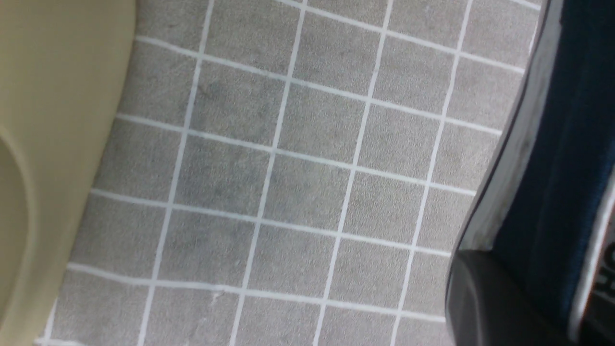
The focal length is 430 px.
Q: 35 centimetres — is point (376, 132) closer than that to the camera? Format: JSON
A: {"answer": true}
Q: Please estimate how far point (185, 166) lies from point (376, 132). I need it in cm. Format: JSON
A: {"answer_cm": 11.2}
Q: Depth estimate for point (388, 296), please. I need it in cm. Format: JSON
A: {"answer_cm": 26.8}
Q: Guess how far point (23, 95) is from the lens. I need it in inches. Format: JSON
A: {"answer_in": 6.4}
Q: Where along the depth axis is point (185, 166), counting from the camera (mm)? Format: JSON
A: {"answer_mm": 238}
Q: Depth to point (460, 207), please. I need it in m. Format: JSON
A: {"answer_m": 0.274}
